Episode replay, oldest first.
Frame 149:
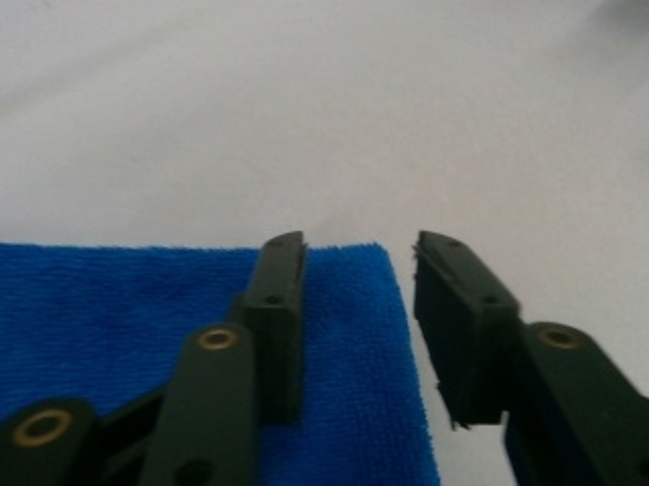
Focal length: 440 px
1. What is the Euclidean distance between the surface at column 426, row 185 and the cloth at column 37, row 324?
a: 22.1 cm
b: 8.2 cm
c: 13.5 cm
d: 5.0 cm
c
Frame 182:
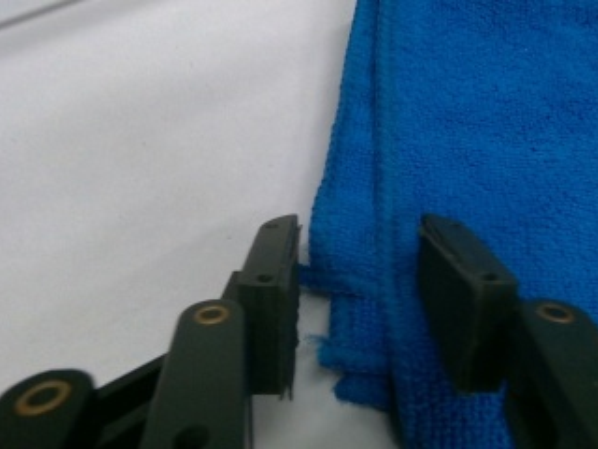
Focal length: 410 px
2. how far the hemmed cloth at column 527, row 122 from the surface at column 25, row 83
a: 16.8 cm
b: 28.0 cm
a
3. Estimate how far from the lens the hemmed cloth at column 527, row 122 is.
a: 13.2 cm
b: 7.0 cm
a
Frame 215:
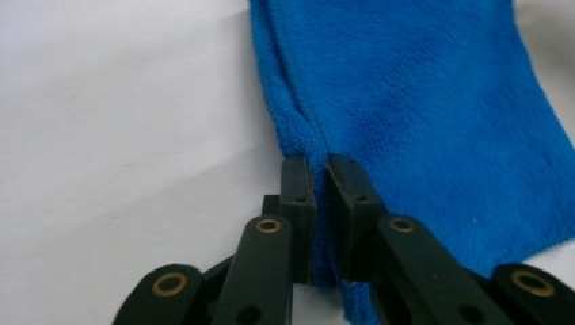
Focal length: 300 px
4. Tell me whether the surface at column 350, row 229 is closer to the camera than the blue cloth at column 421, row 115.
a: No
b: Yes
b
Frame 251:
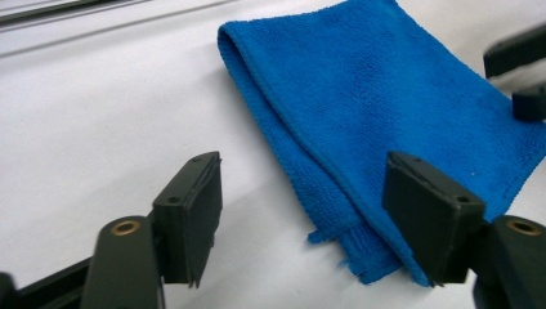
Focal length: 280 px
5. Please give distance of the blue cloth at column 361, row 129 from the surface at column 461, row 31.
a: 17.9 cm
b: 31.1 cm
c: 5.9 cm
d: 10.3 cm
a
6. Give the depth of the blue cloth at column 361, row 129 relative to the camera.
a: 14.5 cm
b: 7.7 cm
a
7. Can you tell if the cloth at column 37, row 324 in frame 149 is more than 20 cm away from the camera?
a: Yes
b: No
b
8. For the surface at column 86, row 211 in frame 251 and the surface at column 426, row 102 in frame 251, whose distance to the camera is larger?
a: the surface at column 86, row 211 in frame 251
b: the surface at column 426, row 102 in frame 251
b
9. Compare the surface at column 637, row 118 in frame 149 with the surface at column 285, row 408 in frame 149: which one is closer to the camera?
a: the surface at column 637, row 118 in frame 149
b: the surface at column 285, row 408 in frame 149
b
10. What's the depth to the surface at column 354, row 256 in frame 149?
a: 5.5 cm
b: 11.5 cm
b
